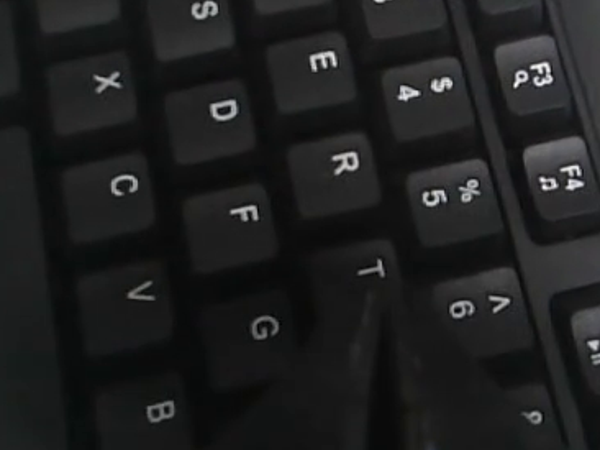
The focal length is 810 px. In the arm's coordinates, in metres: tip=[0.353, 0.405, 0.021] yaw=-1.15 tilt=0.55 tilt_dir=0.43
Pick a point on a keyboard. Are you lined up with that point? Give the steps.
Keyboard: pixel (204, 64)
Spot straight below the gripper: (381, 384)
Offset right in the image ≈ -0.033 m
Offset up in the image ≈ 0.054 m
Image right, in the arm's axes = (cos(yaw), sin(yaw)) = (cos(-1.15), sin(-1.15)) = (0.408, -0.913)
Image up, in the arm's axes = (-sin(yaw), cos(yaw)) = (0.913, 0.408)
Move = offset right × image right + offset up × image up = -0.033 × (0.408, -0.913) + 0.054 × (0.913, 0.408) = (0.036, 0.052) m
Target = tip + move = (0.353, 0.405) + (0.036, 0.052) = (0.389, 0.457) m
Length of the move = √(0.036² + 0.052²) = 0.063 m
Lined up (within 0.02 m)? 0.063 ≥ 0.02, so no
